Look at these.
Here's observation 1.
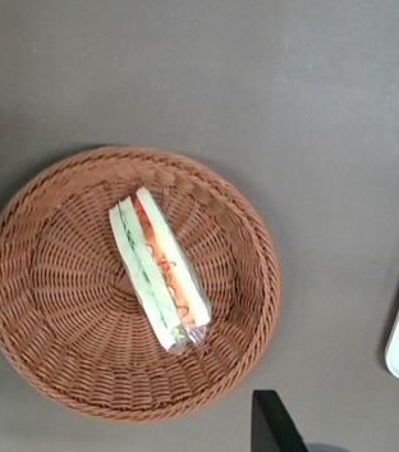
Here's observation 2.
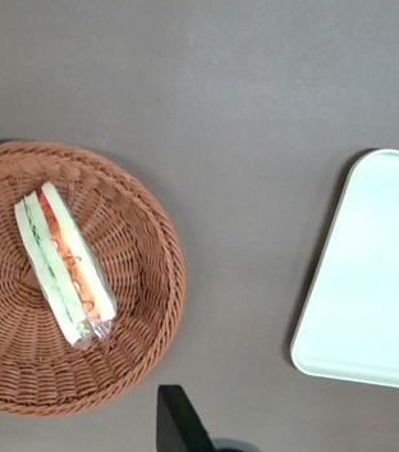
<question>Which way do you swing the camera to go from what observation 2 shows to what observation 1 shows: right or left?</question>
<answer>left</answer>
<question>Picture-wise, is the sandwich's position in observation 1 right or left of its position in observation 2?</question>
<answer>right</answer>
